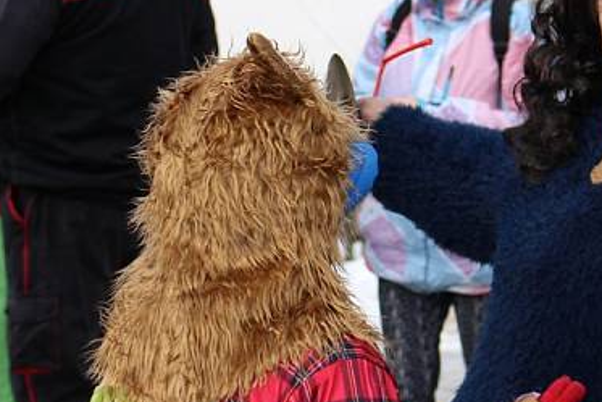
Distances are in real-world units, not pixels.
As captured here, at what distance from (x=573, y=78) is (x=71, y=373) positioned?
2345mm

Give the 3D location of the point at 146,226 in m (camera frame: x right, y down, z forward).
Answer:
(-0.22, 0.04, 2.82)

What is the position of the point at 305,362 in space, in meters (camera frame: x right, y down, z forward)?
(0.01, 0.22, 2.67)

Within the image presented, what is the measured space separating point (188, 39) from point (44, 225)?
0.63 metres

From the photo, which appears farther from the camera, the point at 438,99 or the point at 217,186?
the point at 438,99

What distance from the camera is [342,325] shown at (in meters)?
2.73

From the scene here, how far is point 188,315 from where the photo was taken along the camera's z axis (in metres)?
2.73

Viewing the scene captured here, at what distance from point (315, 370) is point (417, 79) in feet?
9.15

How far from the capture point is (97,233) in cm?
509

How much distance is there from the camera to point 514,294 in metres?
3.00

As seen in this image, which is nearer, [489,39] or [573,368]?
[573,368]

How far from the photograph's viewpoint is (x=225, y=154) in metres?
2.68

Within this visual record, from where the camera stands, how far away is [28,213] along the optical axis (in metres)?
5.10

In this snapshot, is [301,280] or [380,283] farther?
[380,283]

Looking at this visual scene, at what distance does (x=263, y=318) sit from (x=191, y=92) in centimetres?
34

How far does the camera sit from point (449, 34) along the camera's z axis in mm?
5426

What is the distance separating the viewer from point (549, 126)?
120 inches

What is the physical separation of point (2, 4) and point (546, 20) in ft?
6.97

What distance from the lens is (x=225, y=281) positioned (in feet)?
8.87

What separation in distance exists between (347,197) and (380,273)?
8.74 ft

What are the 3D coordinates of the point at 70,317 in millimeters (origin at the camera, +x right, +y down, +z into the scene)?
(-587, 296, 5063)
